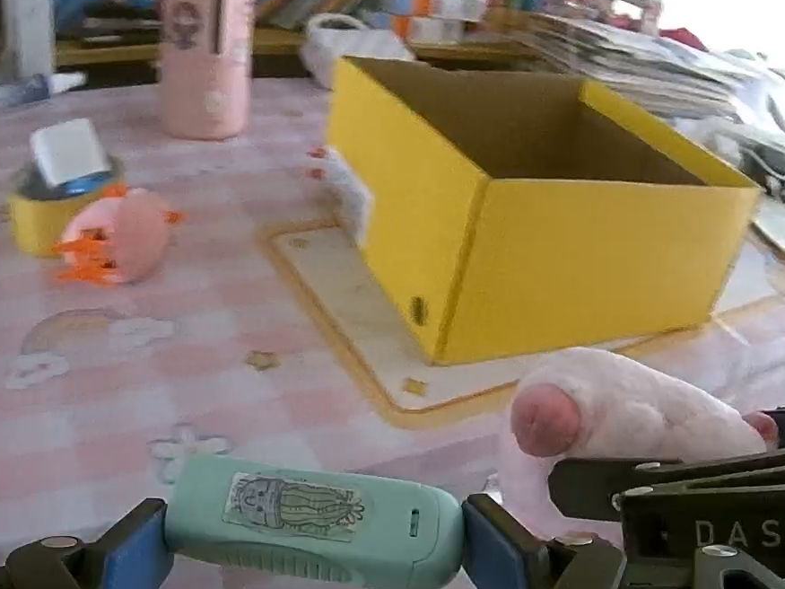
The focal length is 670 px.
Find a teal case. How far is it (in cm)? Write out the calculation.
Pixel: (313, 531)
Endpoints: (167, 503), (463, 545)
Apparent span = √((463 − 167)² + (545 − 503)²) = 299 px
Real span ≈ 6.2 cm
Distance from the camera = focal length × real span ÷ apparent span = 670 × 6.2 ÷ 299 = 13.9 cm
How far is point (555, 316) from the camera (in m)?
0.380
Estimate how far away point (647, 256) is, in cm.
37.4
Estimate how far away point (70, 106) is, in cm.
65.3
